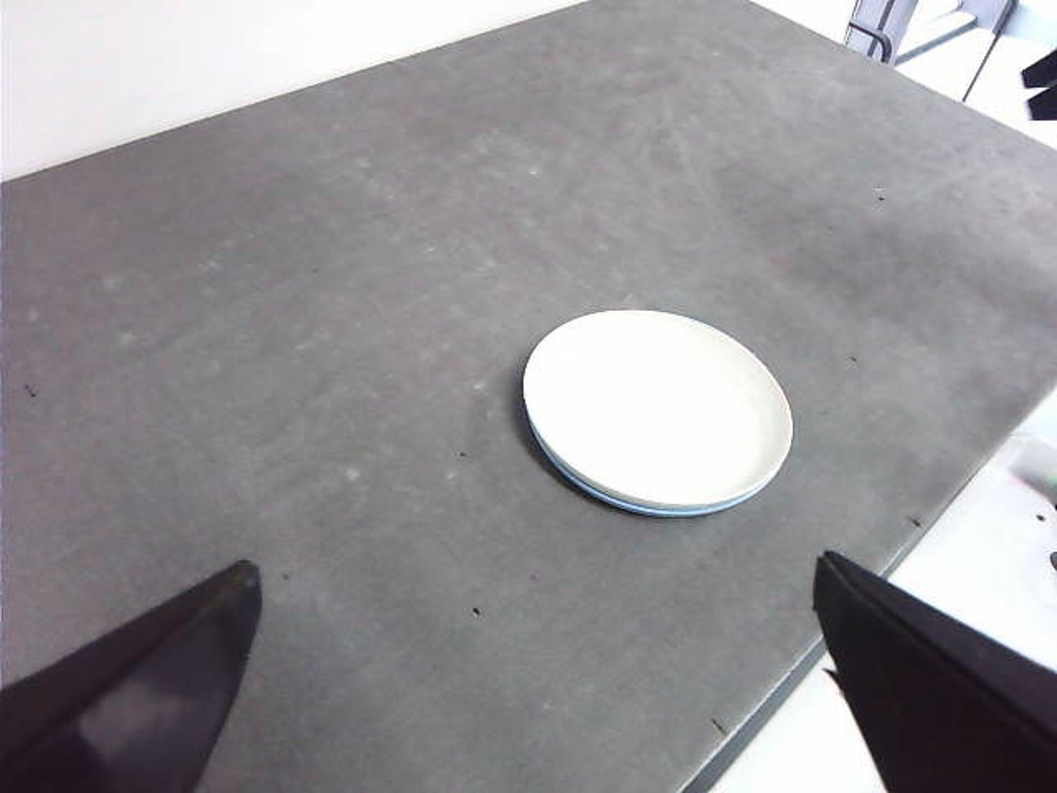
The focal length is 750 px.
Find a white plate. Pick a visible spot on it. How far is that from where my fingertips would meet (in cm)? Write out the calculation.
Where the fingertips would meet: at (547, 577), depth ≈ 12.3 cm
White plate: at (654, 412), depth ≈ 57.8 cm
Forward = object depth - fingertip depth = 57.8 - 12.3 = 45.5 cm
Right of the fingertips ≈ 8.7 cm
Down from the fingertips ≈ -1.8 cm
Straight-line distance = √(forward² + right² + down²) = √(45.5² + 8.7² + (-1.8)²) = 46.4 cm
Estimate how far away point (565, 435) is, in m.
0.554
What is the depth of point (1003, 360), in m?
0.654
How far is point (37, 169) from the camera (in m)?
0.731
